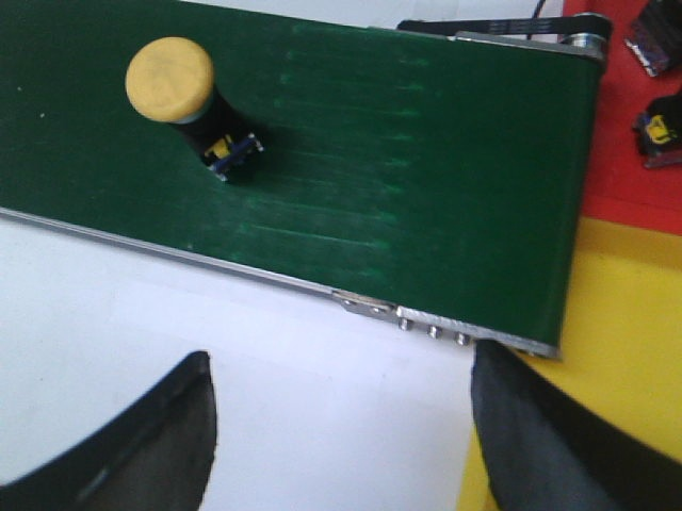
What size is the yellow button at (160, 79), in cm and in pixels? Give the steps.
Real span ≈ 3.6 cm
Opposite edges: (126, 79), (213, 79)
Span in pixels = 213 − 126 = 87 px
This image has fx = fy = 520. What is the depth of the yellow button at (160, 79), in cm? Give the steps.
Depth = focal length × real span / span in pixels = 520 × 3.6 / 87 = 21.5 cm
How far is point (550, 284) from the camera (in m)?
0.254
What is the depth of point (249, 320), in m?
0.342
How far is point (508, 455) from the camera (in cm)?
9.5
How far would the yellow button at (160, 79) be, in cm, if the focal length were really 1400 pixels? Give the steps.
Depth = focal length × real span / span in pixels = 1400 × 3.6 / 87 = 57.9 cm
